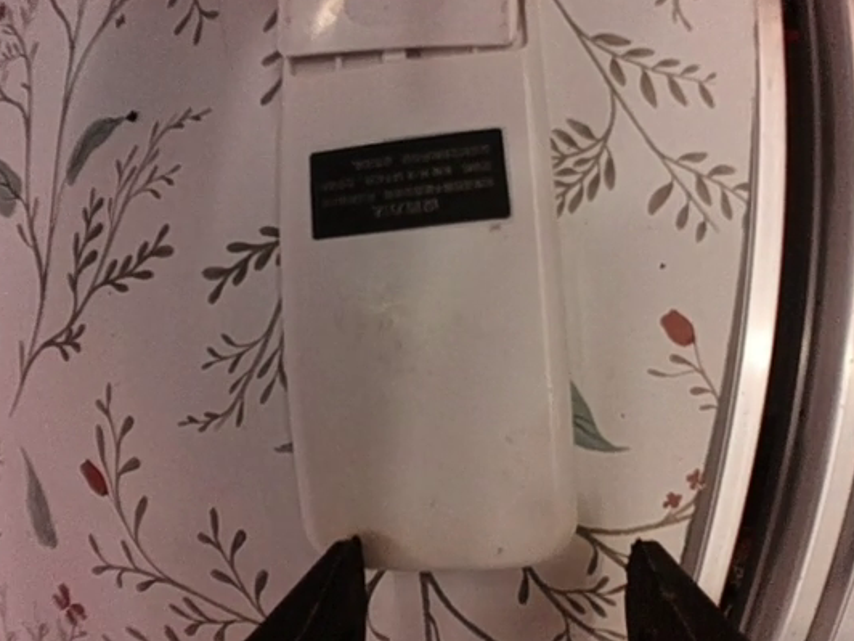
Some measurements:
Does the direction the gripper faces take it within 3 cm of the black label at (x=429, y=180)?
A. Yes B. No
B
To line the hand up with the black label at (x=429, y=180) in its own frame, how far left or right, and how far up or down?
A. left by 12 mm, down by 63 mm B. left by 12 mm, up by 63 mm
B
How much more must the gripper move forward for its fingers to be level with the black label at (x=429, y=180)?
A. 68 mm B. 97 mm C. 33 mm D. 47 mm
C
